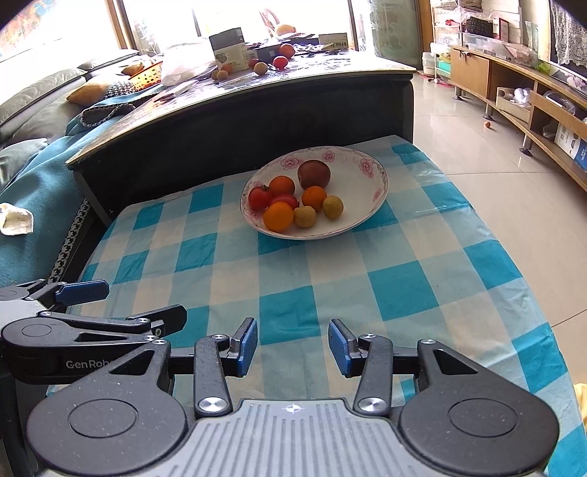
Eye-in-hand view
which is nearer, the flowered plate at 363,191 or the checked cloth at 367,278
the checked cloth
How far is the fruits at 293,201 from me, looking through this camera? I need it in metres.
0.310 m
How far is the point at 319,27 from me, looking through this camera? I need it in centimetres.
181.1 cm
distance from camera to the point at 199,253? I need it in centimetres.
33.2 cm
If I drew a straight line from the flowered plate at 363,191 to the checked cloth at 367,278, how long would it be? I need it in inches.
4.8 in
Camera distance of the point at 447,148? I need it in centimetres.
92.9 cm
